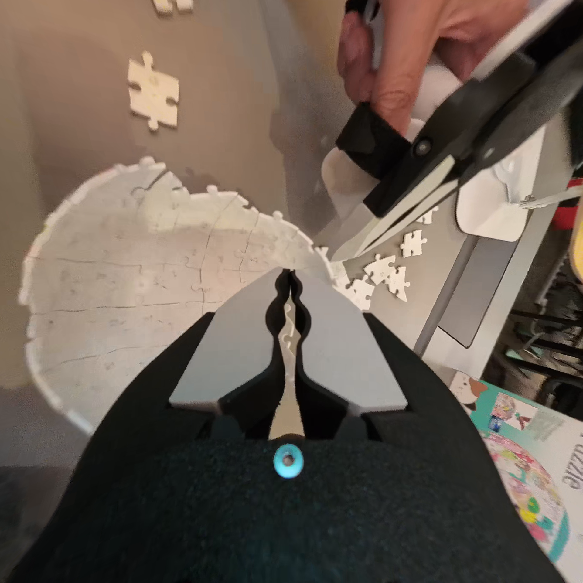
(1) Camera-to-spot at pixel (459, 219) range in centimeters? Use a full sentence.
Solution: Relative to the camera, the spot at pixel (459, 219) sits at a depth of 30.3 cm.
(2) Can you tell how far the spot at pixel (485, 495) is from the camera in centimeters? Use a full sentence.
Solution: From where the picture was taken, the spot at pixel (485, 495) is about 4.8 cm away.
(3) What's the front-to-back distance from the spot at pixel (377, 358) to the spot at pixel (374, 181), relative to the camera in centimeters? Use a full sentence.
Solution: In this image, the spot at pixel (374, 181) is behind the spot at pixel (377, 358) by roughly 6.4 cm.
